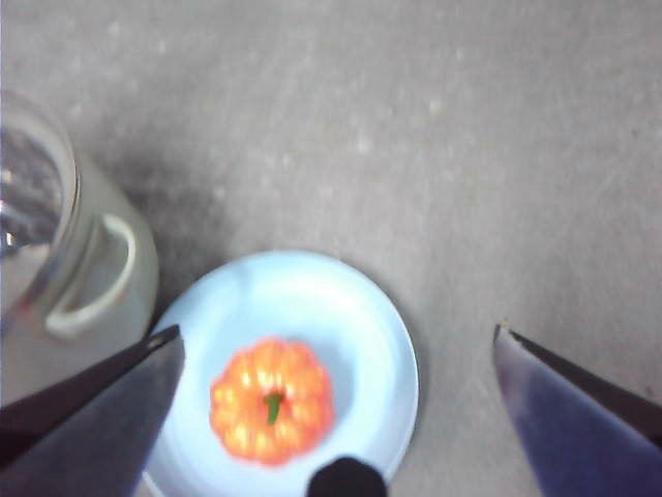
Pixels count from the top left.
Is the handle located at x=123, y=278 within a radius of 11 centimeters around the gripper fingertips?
No.
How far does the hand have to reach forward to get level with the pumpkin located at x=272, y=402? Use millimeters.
114 millimeters.
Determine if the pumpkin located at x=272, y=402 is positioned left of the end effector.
Yes.
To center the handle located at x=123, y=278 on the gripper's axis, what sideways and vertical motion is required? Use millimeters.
120 millimeters left, 38 millimeters down.
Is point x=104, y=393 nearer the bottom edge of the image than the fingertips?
Yes.
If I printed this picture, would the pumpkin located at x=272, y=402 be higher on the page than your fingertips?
No.
